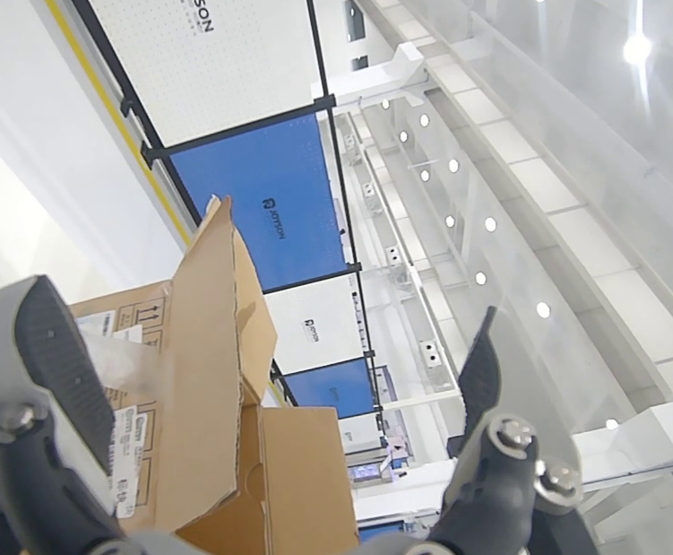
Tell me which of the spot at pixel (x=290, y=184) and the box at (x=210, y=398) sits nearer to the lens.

The box at (x=210, y=398).

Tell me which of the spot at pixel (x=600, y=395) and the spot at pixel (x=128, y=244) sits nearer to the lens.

The spot at pixel (x=128, y=244).

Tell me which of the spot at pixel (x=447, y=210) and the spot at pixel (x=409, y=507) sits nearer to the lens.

The spot at pixel (x=409, y=507).

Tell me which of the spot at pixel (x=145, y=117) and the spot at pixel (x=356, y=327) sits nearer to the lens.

The spot at pixel (x=145, y=117).

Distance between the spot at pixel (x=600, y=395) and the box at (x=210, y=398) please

About 5.94 meters.

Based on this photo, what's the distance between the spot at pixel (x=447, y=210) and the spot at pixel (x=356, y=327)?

About 4.27 meters.

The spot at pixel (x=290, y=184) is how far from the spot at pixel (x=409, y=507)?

About 5.38 meters.

